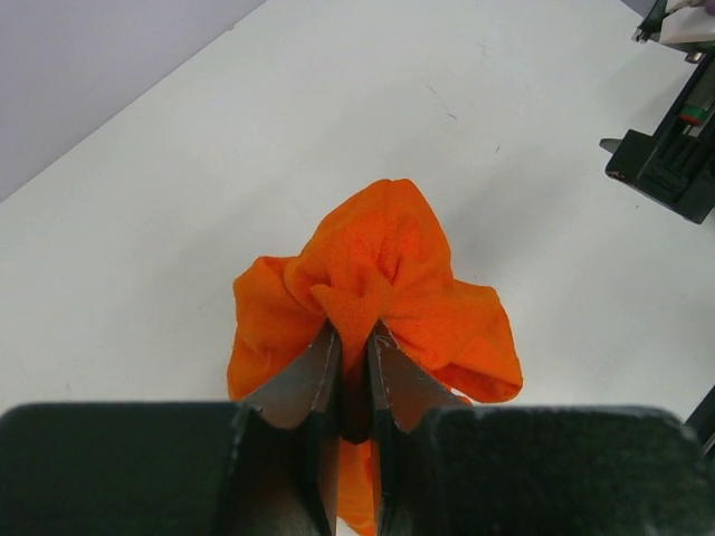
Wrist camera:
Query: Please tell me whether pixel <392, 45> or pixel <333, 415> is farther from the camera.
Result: pixel <392, 45>
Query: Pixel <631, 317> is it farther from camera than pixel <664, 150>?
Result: yes
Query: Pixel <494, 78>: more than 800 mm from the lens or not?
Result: no
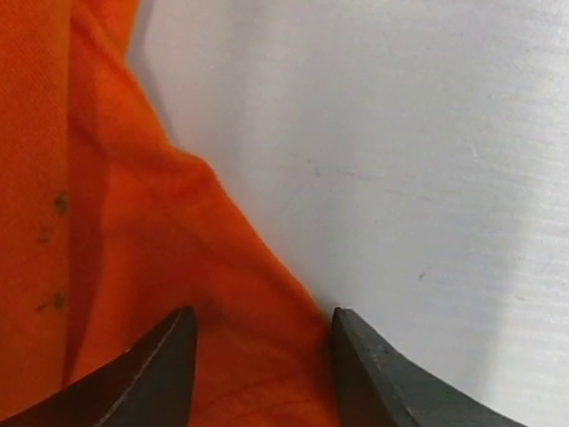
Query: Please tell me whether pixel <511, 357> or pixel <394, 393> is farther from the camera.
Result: pixel <511, 357>
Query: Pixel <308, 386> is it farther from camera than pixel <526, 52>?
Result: yes
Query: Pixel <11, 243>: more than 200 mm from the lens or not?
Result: no
